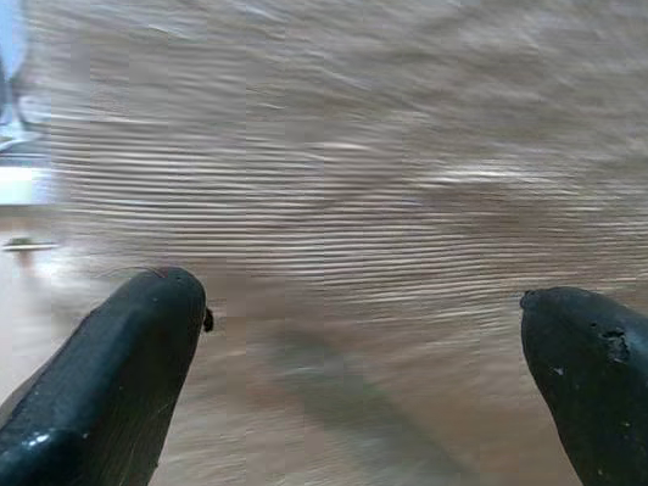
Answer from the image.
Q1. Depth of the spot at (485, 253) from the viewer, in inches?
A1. approximately 6.1 in

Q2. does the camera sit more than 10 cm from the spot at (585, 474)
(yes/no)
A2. no

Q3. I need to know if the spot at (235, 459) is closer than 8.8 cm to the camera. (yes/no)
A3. no

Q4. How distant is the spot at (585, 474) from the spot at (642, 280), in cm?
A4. approximately 11.4 cm

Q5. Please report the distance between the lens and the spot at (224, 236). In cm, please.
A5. approximately 13.7 cm

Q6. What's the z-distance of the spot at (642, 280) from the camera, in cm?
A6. approximately 16.8 cm

